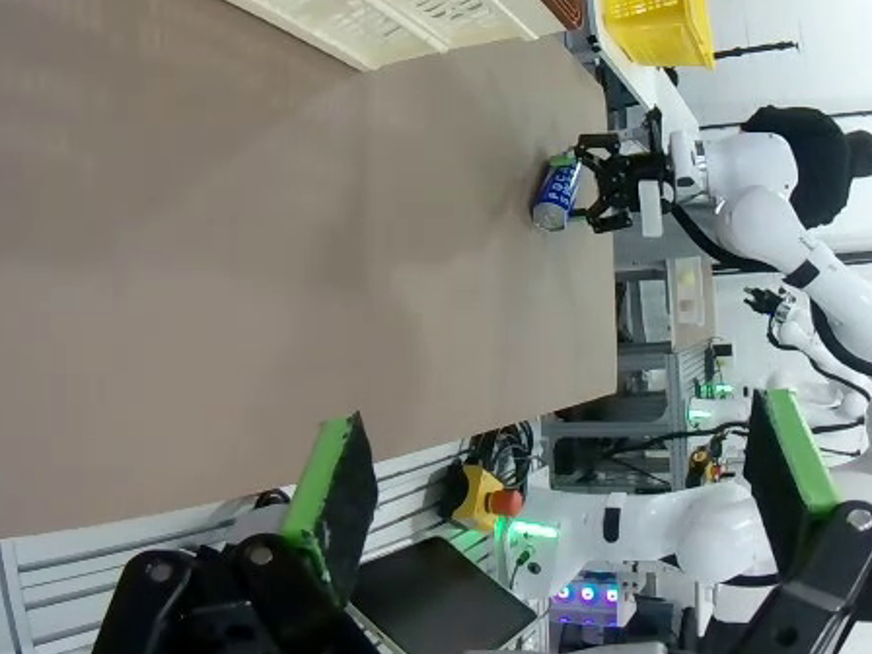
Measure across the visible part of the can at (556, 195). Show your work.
Real size ≈ 10.3 cm
Edges: (546, 228), (569, 159)
Apparent size = √((569 - 546)² + (228 - 159)²) = 73 px
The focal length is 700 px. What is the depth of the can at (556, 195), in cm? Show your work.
Depth = focal length × real size / apparent size = 700 × 10.3 / 73 = 98.8 cm
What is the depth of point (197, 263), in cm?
42.7
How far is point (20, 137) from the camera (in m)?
0.307
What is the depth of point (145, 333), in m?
0.381
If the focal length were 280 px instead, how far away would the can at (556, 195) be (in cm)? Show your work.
Depth = focal length × real size / apparent size = 280 × 10.3 / 73 = 39.5 cm
